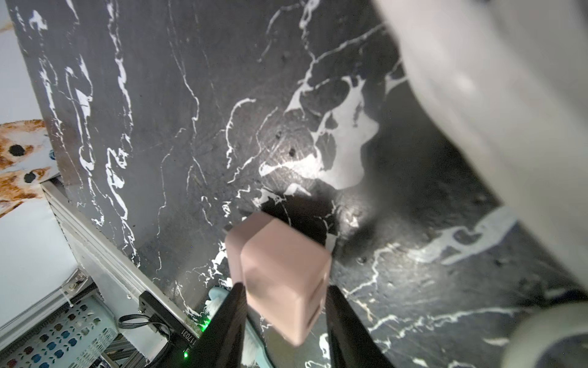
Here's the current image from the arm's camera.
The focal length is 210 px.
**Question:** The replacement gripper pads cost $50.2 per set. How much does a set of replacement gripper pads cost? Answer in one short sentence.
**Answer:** A set of replacement gripper pads costs $50.2.

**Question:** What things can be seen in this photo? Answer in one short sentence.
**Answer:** There is a pink block-shaped object, dark gripper fingers, a pale teal object, a black surface with white veins, white curved shapes and some electronics with a green light.

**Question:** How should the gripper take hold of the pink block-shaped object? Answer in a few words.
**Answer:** Gently, by its opposite sides.

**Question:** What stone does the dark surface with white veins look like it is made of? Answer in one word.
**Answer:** Marble

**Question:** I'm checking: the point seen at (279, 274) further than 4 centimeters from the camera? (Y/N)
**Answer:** Y

